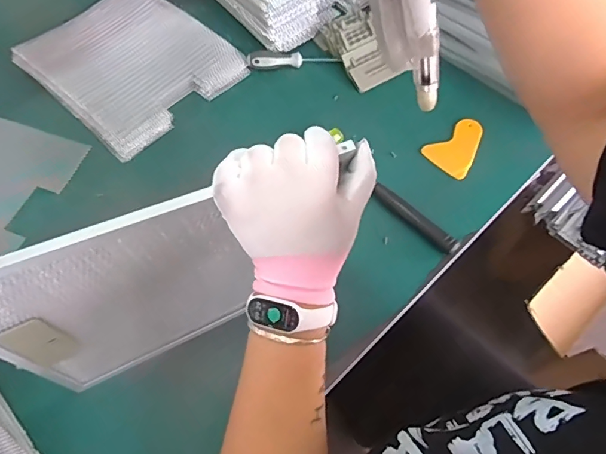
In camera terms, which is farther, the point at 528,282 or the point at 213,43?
the point at 528,282

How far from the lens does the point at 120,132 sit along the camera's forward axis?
67.3 cm

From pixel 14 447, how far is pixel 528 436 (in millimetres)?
476

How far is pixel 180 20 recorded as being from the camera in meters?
0.781

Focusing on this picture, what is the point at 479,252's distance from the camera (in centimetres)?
122.8

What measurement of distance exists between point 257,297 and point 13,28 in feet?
3.258

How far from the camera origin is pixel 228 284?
0.555 m

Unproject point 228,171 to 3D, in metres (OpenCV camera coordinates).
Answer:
(-0.053, -0.039, 0.322)

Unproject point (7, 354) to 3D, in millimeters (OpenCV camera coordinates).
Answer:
(-259, 112, 399)

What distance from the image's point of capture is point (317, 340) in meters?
0.361

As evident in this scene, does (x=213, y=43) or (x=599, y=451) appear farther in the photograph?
(x=213, y=43)

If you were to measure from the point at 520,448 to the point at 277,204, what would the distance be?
8.44 inches

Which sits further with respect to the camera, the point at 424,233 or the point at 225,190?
the point at 424,233

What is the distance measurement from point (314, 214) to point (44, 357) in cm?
30.3

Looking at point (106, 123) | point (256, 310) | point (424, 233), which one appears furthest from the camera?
point (106, 123)

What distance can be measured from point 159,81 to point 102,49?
0.125 m

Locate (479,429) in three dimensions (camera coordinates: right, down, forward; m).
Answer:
(0.117, 0.134, 0.302)

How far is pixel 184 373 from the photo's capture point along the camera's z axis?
70.5cm

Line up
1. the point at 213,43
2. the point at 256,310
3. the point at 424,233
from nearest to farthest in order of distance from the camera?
the point at 256,310 → the point at 424,233 → the point at 213,43

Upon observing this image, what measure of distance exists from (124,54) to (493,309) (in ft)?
3.554

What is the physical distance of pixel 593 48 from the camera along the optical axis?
0.826 feet

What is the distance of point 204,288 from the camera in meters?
0.537

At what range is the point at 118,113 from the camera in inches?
26.98
